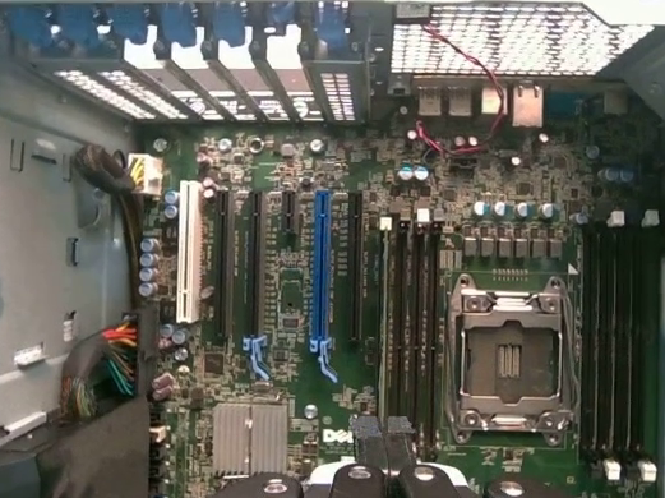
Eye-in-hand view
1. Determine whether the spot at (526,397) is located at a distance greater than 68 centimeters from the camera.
No.
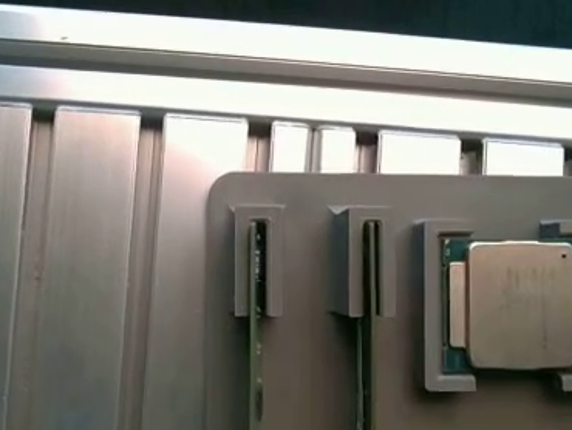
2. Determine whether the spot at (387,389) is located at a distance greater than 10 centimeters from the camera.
Yes.
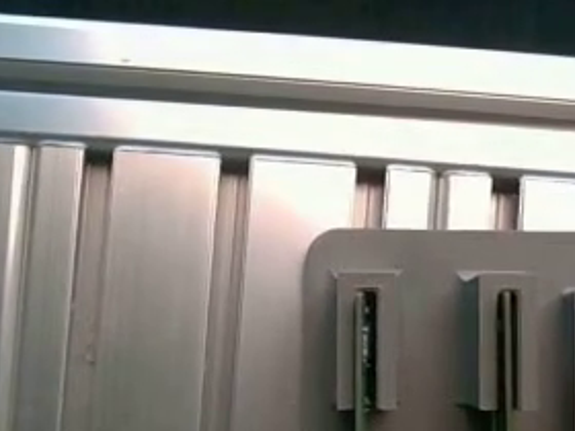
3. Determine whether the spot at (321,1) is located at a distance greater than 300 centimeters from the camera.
No.
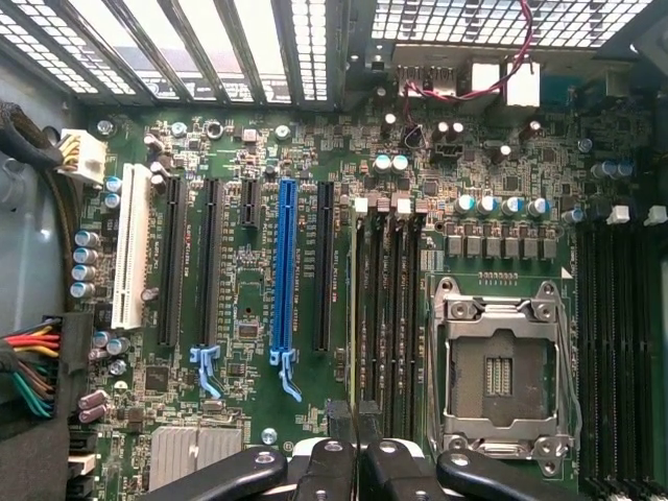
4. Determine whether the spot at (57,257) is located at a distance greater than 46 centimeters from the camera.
No.
